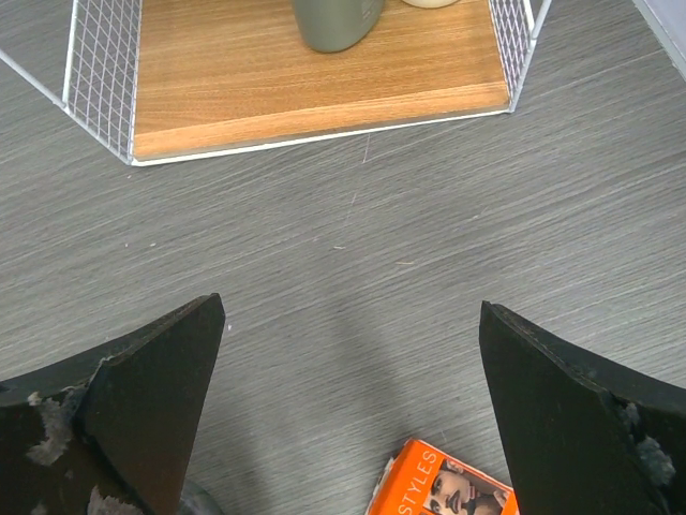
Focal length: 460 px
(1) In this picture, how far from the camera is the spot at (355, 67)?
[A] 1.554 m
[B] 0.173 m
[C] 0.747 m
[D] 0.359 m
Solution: D
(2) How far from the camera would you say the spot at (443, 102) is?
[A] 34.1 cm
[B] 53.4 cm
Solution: A
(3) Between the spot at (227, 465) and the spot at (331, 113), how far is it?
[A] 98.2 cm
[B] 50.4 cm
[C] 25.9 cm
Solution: C
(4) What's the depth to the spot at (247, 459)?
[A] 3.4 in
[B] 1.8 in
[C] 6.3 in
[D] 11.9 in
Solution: D
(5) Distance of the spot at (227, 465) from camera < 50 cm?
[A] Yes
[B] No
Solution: A
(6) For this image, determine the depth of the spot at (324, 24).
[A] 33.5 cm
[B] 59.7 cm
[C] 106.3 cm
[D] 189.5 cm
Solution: A
